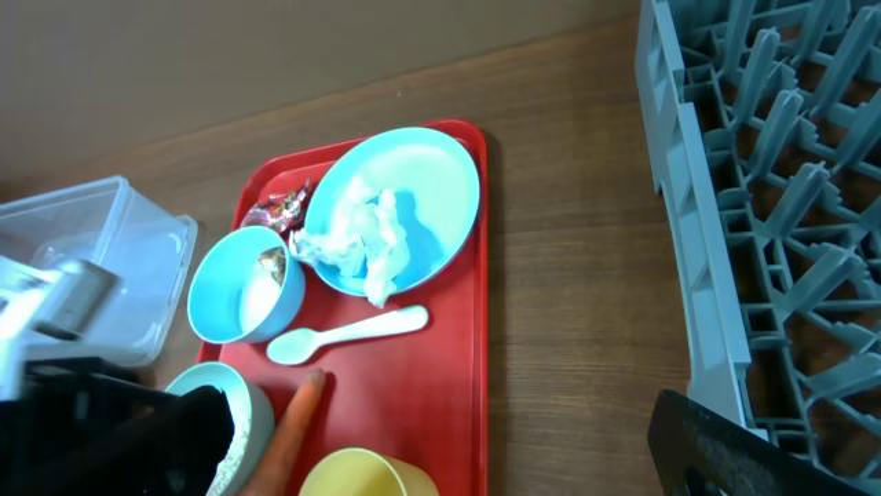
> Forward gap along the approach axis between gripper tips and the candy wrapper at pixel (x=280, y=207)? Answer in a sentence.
The remaining forward travel before the fingers are even with the candy wrapper at pixel (x=280, y=207) is 39.7 centimetres.
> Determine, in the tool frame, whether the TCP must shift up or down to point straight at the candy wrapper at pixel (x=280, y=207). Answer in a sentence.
In the end effector's frame, the vertical direction toward the candy wrapper at pixel (x=280, y=207) is down.
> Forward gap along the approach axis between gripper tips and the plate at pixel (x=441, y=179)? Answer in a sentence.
The remaining forward travel before the fingers are even with the plate at pixel (x=441, y=179) is 35.1 centimetres.
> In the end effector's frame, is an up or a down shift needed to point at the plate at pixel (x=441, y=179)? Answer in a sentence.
For pointing at the plate at pixel (x=441, y=179), the required vertical shift in the end effector's frame is down.
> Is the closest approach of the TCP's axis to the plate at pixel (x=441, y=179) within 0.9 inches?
no
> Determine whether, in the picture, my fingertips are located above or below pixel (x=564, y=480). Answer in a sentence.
The fingertips appear above pixel (x=564, y=480) in the picture.
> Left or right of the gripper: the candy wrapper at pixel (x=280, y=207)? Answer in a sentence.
Relative to my fingers, the candy wrapper at pixel (x=280, y=207) is on my left.
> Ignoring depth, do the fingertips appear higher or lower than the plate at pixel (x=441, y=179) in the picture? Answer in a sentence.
The fingertips are lower in the picture.
